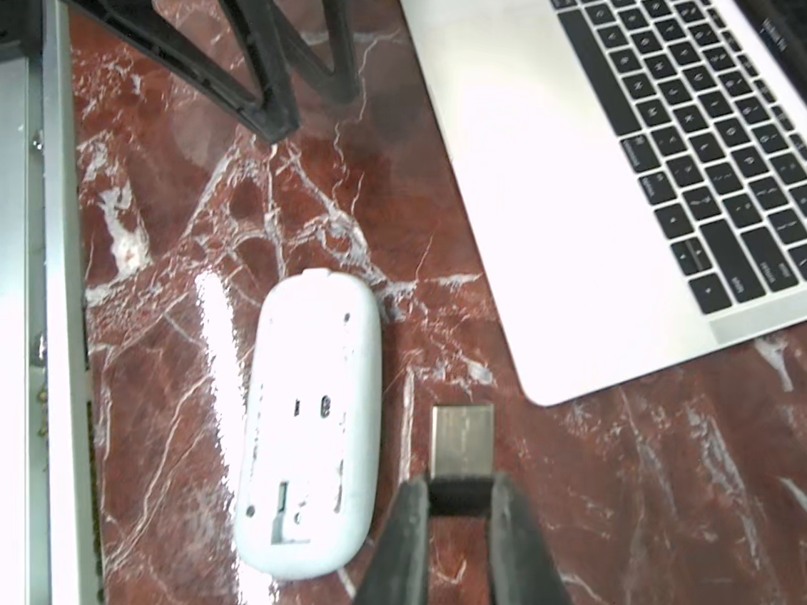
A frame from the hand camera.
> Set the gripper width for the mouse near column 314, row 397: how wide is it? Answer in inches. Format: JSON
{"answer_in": 2.1}
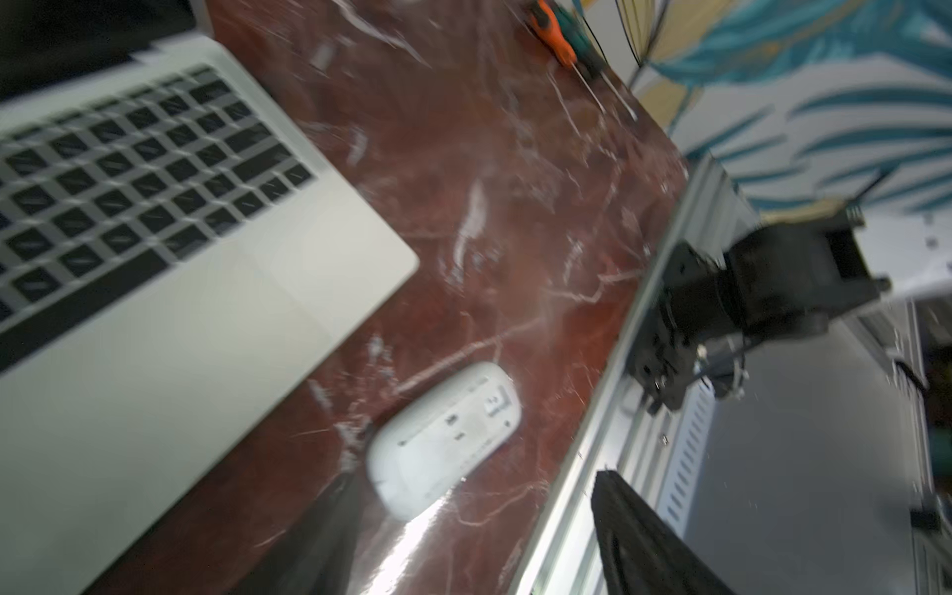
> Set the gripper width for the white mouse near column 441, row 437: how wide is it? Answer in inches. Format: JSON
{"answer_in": 2.2}
